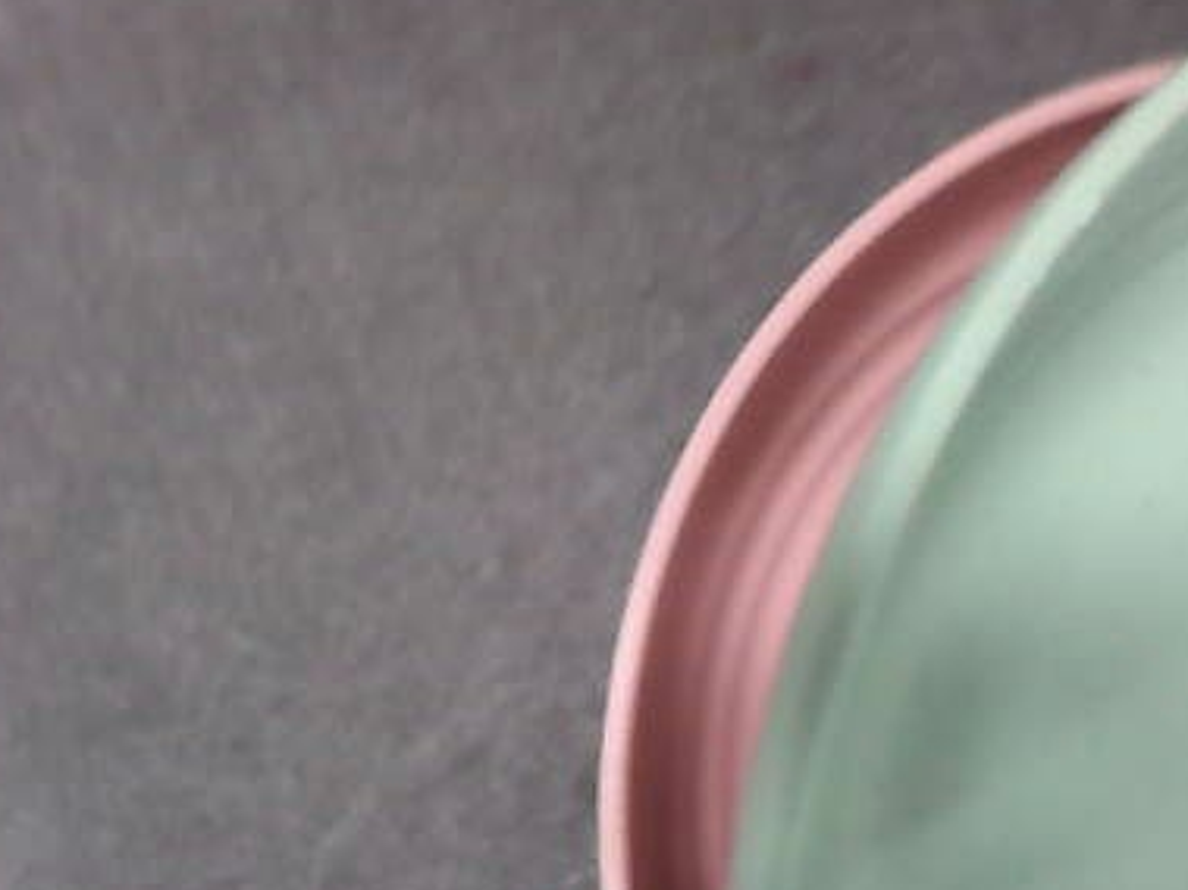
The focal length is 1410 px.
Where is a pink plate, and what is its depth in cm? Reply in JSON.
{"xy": [782, 437], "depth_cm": 19.5}
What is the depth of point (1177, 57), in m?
0.231
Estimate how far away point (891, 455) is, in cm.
10.5
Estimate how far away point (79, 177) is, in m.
0.196
